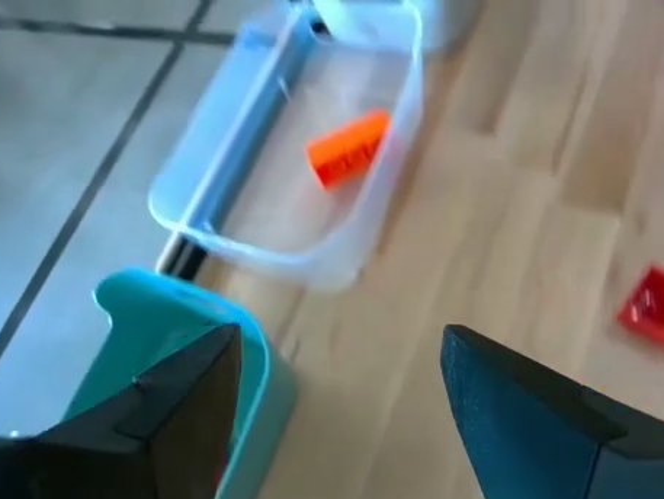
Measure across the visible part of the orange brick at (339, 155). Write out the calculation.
Real size ≈ 6.0 cm
Edge pixels: (311, 169), (387, 132)
Apparent size = √((387 - 311)² + (169 - 132)²) = 85 px
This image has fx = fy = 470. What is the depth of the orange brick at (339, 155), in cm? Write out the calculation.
Distance from the camera = focal length · real size / apparent size = 470 · 6.0 / 85 = 33.2 cm
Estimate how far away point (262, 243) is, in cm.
36.9
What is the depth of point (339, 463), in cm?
28.7
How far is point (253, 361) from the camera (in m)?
0.331
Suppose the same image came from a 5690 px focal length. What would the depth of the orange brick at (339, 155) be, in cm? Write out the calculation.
Distance from the camera = focal length · real size / apparent size = 5690 · 6.0 / 85 = 401.6 cm
